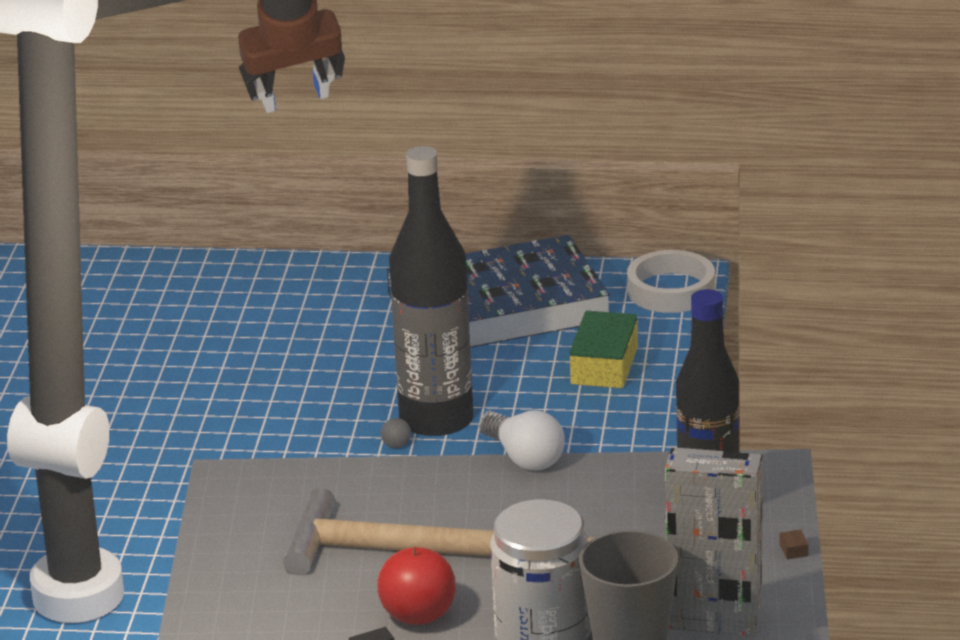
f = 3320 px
### Is pixel 325,105 at a shallower depth than the bottle seen at 430,309? (Y/N)
N

### Camera-to-pixel 605,72 range? Answer in m. Number only.
5.71

### What depth would a depth sensor at the camera report for pixel 742,408? Answer in m. Number only.
4.76

### please estimate depth for the box seen at 715,540
Answer in m. Number only.
2.98

### For this image, is pixel 81,611 less than 5.3 metres away from the camera? (Y/N)
Y

### Quick one: depth of the block seen at 793,544? Answer in m. Number only.
3.13

